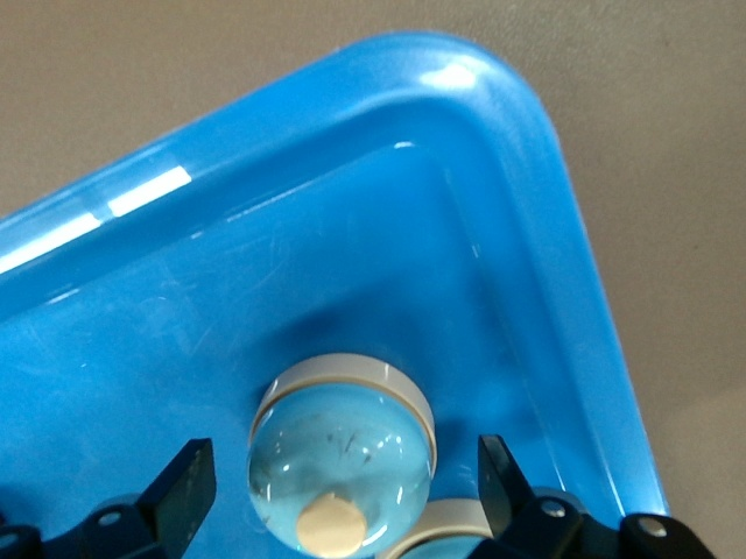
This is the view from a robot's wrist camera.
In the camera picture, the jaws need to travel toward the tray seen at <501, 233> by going up.
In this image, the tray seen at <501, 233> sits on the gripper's right.
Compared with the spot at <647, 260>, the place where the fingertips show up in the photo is lower.
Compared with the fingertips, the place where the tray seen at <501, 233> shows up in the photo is higher.
